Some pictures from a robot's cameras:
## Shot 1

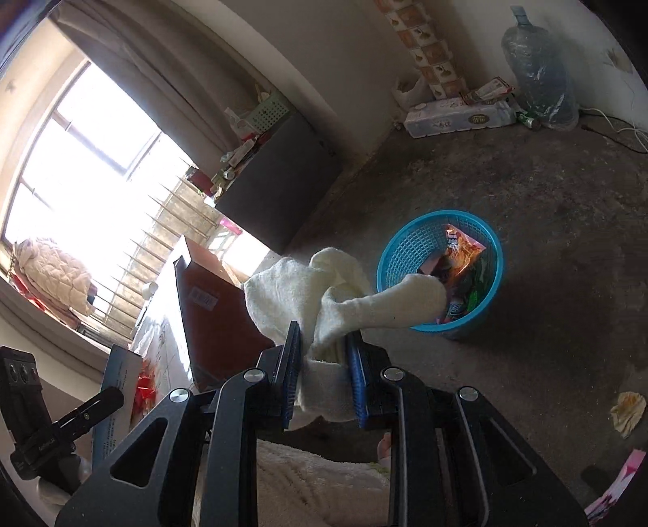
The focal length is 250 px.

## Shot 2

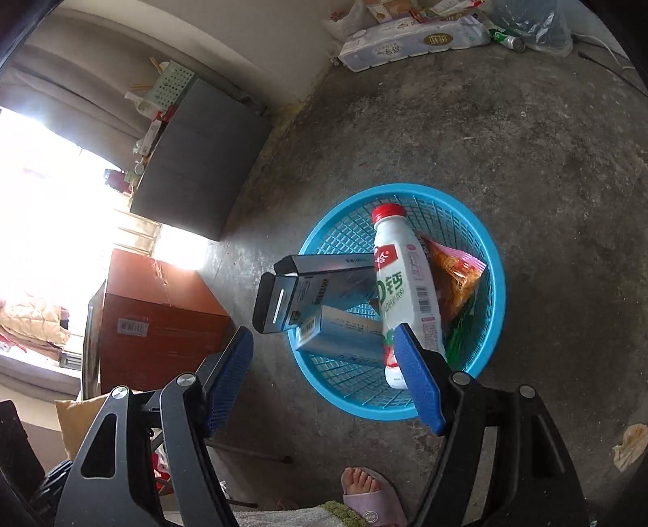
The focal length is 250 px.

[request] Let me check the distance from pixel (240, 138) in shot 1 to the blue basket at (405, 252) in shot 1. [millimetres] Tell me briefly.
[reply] Roughly 1055 mm in a straight line.
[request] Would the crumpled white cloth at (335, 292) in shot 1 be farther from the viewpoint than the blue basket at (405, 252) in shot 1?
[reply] no
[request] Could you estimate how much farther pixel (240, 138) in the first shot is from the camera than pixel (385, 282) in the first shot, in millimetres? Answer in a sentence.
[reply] It's 621 mm farther away.
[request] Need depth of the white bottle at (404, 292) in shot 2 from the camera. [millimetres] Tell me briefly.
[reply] Roughly 203 mm from the viewpoint.
